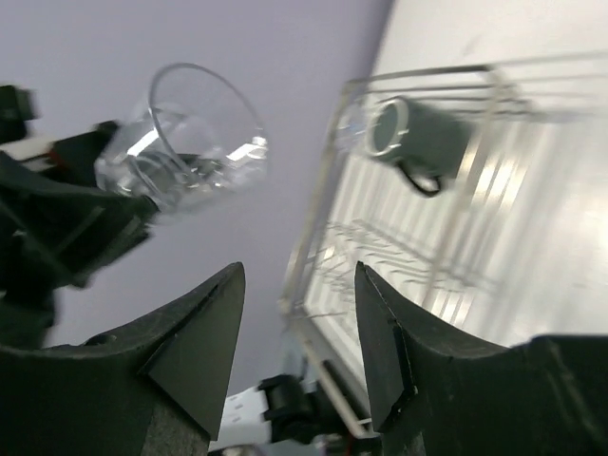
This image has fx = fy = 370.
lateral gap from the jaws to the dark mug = right 12.3 cm
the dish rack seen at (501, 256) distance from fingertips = 33.9 cm
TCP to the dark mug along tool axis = 27.6 cm
